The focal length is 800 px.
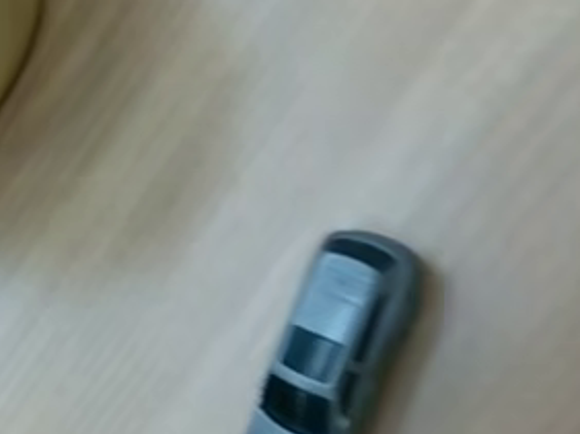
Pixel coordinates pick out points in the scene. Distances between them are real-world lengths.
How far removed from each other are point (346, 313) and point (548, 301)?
47 mm

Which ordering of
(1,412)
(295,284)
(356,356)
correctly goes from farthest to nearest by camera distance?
(1,412), (295,284), (356,356)

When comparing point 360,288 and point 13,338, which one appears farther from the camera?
point 13,338

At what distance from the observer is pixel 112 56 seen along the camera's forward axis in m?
0.247

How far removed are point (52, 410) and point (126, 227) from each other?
58 mm

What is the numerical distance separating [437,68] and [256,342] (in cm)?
8.4

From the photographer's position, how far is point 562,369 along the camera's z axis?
0.176 m

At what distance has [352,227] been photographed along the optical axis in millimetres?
204

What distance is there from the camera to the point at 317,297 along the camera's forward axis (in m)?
0.188

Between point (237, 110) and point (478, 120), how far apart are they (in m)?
0.067

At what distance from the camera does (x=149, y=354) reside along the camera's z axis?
221 mm

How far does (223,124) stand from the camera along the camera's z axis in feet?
0.742

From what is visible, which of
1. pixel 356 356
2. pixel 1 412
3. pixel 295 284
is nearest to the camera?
pixel 356 356

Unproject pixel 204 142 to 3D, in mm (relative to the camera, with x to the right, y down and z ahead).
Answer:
(-24, -20, 228)

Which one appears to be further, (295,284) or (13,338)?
(13,338)

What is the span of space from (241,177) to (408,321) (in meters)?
0.062

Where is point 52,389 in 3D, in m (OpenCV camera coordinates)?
(-0.070, 0.051, 0.232)

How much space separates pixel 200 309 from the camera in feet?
0.713

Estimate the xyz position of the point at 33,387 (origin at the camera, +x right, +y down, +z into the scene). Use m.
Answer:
(-0.076, 0.051, 0.235)

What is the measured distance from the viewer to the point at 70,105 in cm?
25.0

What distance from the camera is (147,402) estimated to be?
0.219 m

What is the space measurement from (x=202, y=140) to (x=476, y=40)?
0.079m

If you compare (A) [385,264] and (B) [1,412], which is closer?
(A) [385,264]
